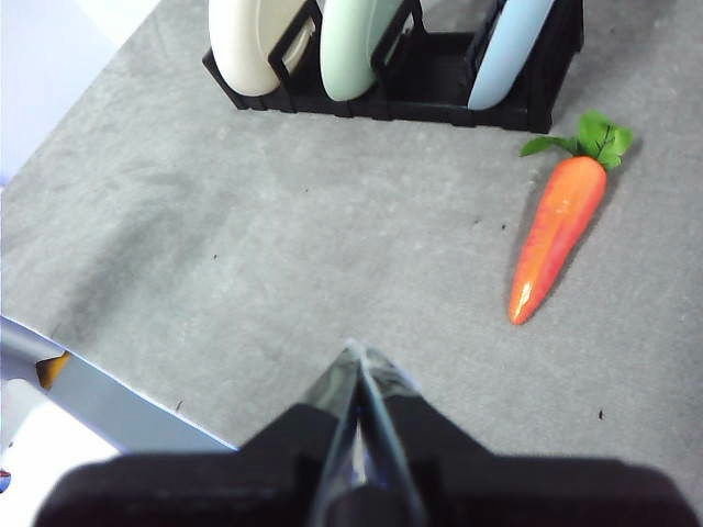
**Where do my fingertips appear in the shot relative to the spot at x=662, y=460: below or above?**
Above.

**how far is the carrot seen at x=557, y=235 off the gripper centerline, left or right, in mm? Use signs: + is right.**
148

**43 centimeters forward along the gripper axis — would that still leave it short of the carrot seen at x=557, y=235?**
No.

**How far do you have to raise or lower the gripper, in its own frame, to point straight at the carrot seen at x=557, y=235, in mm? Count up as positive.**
-43

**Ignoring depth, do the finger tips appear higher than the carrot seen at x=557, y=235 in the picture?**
No.

